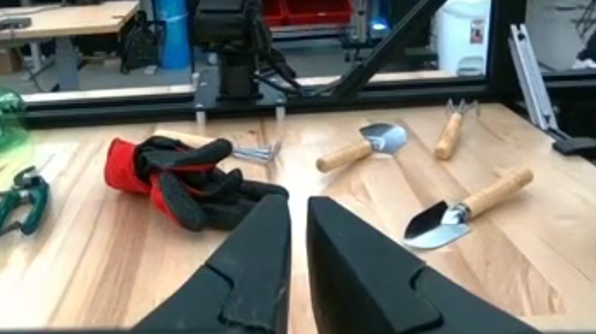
Prompt: please estimate depth for the spot at (124, 33)
A. 3.716 m
B. 2.041 m
Response: B

Prompt: Which of the two, the spot at (509, 90) or the spot at (571, 157), is further from the camera?
A. the spot at (571, 157)
B. the spot at (509, 90)
Response: B

Prompt: How far away from the viewer does the spot at (74, 293) sit?
A. 0.193 m
B. 0.045 m
C. 0.093 m
D. 0.400 m
Response: D

Prompt: What's the camera depth reading for the spot at (515, 152)?
A. 0.401 m
B. 0.633 m
Response: B

Prompt: Which is the more faraway one, the spot at (104, 16) or the spot at (467, 193)?
A. the spot at (467, 193)
B. the spot at (104, 16)
Response: B

Prompt: Tell me the distance between the spot at (74, 293) and the spot at (515, 152).
A. 0.476 m
B. 0.217 m
Response: A

